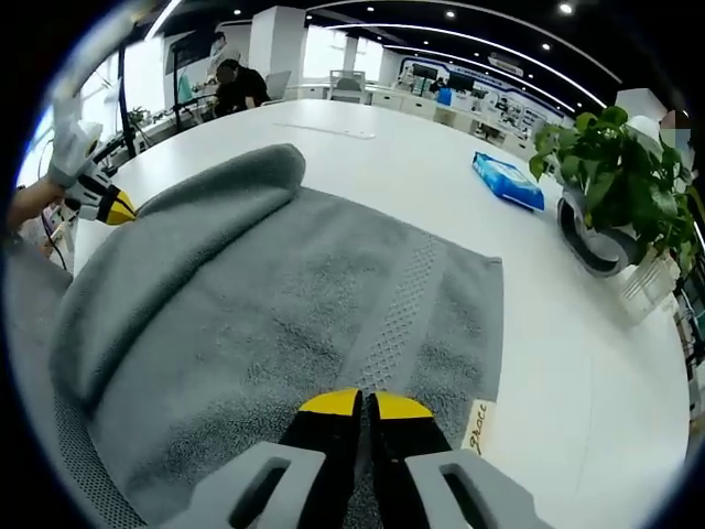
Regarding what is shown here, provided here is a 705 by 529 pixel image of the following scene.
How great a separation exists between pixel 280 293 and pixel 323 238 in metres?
0.066

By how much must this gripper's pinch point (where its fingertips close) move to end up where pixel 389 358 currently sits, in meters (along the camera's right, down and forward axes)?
(0.006, -0.008, 0.006)

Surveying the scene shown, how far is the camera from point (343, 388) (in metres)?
0.118

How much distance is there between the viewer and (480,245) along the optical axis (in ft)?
0.729

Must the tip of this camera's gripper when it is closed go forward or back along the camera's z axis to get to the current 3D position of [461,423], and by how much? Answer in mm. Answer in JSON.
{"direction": "back", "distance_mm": 20}

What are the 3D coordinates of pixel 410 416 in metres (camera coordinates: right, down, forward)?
(0.020, 0.055, 0.081)

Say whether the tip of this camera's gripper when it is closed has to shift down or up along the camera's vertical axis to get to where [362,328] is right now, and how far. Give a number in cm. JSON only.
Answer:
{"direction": "up", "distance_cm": 2.5}

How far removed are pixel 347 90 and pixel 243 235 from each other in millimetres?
2908

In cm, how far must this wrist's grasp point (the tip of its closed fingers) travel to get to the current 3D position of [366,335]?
2.7

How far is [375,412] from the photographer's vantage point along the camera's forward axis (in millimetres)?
89

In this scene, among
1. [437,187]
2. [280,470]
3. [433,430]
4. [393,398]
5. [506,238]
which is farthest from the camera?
[437,187]

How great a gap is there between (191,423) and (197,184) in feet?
0.735

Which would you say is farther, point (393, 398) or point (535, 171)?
point (535, 171)

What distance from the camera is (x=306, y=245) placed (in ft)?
0.620

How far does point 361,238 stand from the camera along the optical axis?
0.663 feet

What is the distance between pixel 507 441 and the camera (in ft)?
0.321

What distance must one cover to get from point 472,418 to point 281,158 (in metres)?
0.277

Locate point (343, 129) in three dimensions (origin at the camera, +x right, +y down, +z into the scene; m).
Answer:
(-0.042, -0.360, 0.469)

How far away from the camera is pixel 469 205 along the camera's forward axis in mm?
281

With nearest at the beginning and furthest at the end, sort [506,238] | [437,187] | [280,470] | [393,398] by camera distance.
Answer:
[280,470]
[393,398]
[506,238]
[437,187]

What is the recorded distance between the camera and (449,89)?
6.949ft

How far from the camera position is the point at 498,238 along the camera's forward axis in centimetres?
23.7

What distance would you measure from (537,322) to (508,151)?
8.573 ft

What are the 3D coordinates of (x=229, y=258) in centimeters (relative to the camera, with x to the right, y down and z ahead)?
(-10.9, -1.8, 17.0)

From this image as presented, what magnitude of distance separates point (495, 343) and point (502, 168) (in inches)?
15.13

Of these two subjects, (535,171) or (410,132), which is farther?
(410,132)

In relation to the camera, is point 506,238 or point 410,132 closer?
point 506,238
